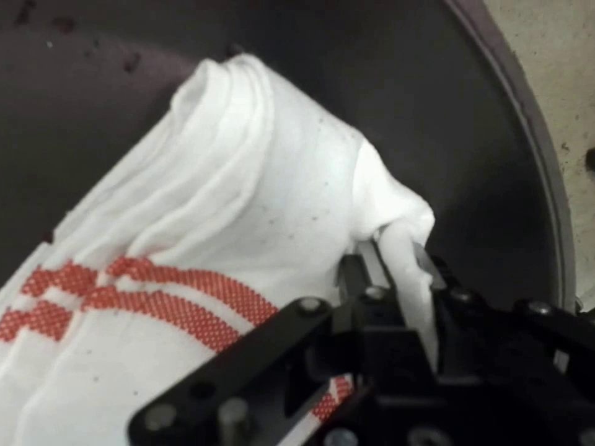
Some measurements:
Input: depth from camera for pixel (573, 174)
A) 0.827 m
B) 1.202 m
Output: B
Input: Please report the distance between the lens and pixel (121, 308).
A) 0.267 m
B) 0.150 m
Output: B
Input: Distance of pixel (324, 314) from the lens?
A) 0.117 m
B) 0.169 m
Output: A
Input: How far is pixel (524, 43) from me, looking through this camera?
A) 2.078 m
B) 1.006 m
Output: B
Input: depth of pixel (99, 367)
A) 0.485 m
B) 0.147 m
C) 0.267 m
D) 0.879 m
Output: B
Input: Estimate the distance between the camera and pixel (362, 154).
A) 0.078 m
B) 0.236 m
C) 0.112 m
D) 0.163 m
Output: D
Input: How far would I have to move to get from pixel (324, 314) to pixel (99, 367) in a straight line?
A) 0.047 m
B) 0.080 m
C) 0.028 m
D) 0.017 m
Output: B
Input: How far away does pixel (355, 197) sit from the point where this was shot?
A) 0.164 m
B) 0.034 m
C) 0.075 m
Output: A
